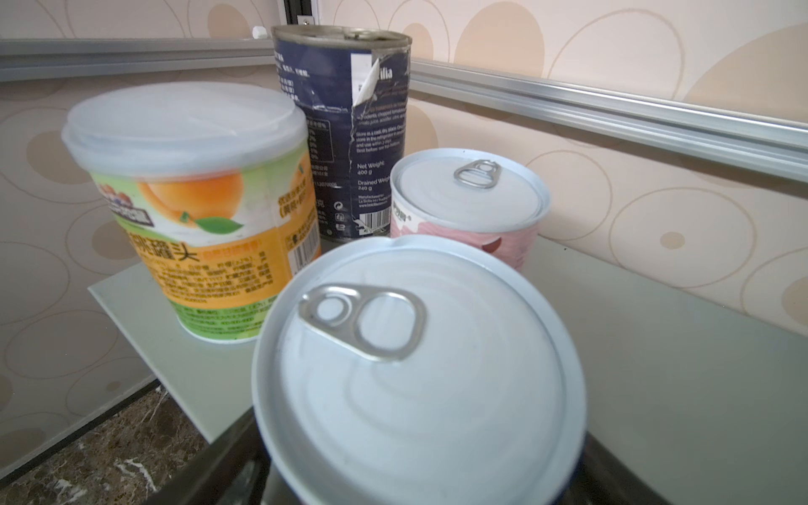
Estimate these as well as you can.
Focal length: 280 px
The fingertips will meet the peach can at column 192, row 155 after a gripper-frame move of 6.1 cm left, 7.3 cm up and 2.5 cm forward.
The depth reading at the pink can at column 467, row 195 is 13.0 cm.
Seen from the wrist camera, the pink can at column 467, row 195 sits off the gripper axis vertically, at 4.9 cm up.
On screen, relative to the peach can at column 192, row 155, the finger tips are lower.
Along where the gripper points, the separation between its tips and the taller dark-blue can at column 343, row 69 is 9.1 cm.
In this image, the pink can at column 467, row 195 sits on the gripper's right.
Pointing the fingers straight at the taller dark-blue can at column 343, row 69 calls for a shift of 2.6 cm left and 9.8 cm up.
